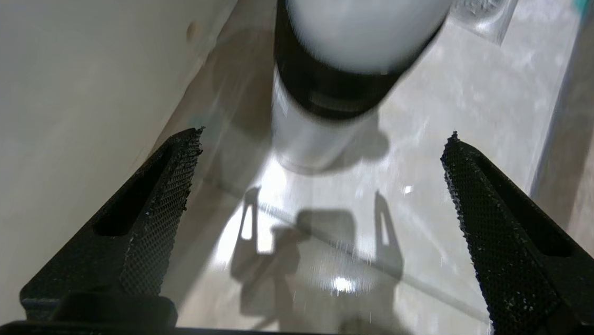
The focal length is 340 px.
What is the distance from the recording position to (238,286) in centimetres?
26.3

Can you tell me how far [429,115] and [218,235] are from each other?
212mm

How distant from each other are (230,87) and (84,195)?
0.146 metres

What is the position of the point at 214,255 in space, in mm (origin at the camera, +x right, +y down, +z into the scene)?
(-65, 69, 266)

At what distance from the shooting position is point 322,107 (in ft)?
0.531

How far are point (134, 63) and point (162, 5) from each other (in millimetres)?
45

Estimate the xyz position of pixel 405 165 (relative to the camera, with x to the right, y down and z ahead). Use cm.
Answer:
(9.4, -0.2, 29.6)

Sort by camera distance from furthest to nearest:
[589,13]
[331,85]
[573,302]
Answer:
[589,13]
[331,85]
[573,302]

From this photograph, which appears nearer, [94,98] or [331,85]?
[331,85]

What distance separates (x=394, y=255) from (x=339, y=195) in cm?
6.5

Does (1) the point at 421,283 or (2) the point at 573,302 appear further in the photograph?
(1) the point at 421,283

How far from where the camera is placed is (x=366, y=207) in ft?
0.931

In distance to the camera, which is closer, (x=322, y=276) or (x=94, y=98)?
(x=94, y=98)

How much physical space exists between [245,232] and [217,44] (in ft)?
0.574

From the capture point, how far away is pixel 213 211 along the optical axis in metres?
0.274

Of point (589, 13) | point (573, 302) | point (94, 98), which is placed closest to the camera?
point (573, 302)

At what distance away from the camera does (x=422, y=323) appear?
27.4 centimetres

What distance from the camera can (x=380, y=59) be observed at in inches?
4.85

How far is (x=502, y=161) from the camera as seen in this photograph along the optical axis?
0.989ft

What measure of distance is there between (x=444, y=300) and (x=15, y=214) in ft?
0.992

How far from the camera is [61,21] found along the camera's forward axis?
161mm

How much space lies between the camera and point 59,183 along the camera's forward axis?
0.203m

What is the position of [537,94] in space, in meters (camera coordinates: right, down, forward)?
(0.226, -0.069, 0.319)
